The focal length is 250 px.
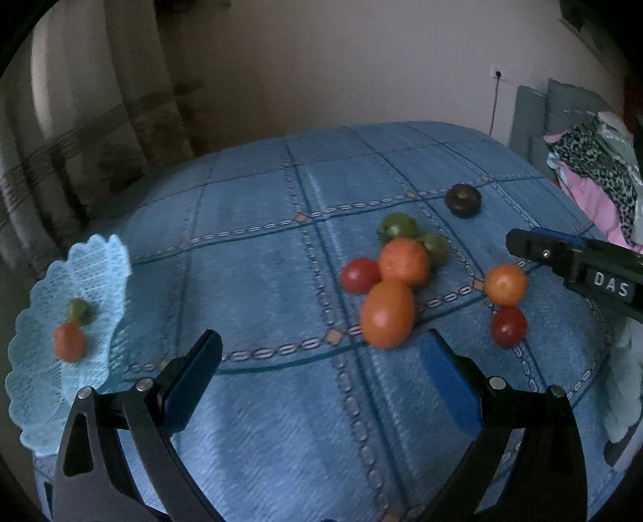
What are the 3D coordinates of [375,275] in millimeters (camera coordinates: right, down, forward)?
(39, 9, 169)

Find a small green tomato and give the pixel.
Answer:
(78, 311)

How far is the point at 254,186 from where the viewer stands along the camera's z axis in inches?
11.54

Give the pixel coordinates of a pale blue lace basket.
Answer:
(92, 265)

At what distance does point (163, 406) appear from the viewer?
0.184ft

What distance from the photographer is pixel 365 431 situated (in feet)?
0.377

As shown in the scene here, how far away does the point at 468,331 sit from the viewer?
0.149 meters

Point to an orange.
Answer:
(69, 341)

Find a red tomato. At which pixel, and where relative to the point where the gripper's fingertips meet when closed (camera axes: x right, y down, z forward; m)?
(359, 275), offset (0.029, -0.026, 0.039)

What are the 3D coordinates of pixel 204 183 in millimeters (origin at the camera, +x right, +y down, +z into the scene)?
(-164, -114, 315)

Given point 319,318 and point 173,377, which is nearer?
point 173,377

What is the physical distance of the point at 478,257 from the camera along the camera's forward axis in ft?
0.627

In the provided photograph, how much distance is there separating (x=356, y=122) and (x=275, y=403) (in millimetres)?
1182

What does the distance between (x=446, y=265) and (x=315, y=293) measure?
113 millimetres

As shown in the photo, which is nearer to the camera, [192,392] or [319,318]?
[192,392]

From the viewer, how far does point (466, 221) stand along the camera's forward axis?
0.734ft

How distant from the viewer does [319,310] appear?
174mm

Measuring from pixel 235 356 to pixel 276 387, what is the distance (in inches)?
1.40

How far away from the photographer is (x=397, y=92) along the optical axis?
0.926 m

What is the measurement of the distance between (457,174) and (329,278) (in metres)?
0.239

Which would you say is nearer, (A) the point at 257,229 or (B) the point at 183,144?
(A) the point at 257,229
